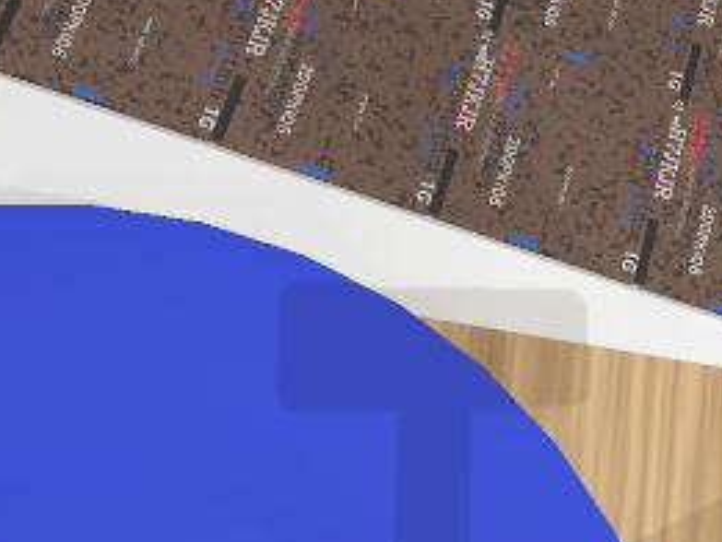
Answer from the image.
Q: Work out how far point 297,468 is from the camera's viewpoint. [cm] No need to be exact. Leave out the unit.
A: 19
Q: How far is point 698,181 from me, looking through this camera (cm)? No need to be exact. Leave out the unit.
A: 108
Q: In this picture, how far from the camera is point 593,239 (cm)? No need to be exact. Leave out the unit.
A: 105
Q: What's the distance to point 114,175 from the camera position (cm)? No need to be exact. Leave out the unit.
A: 22
